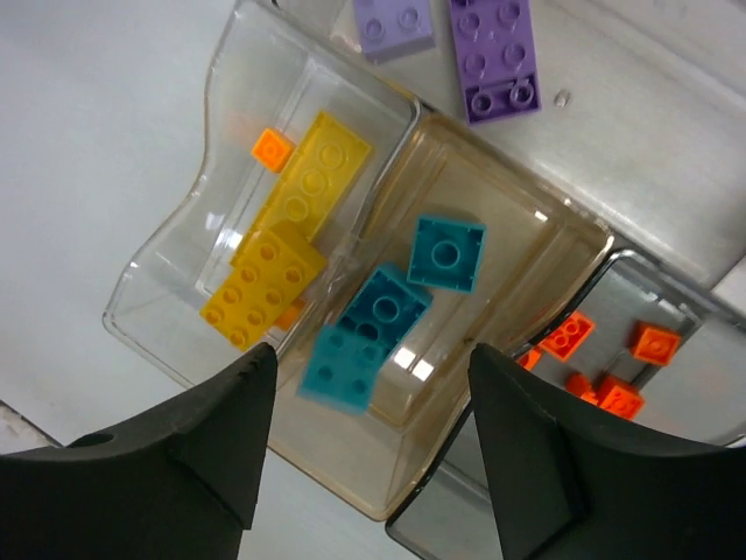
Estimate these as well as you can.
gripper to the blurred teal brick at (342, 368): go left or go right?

left

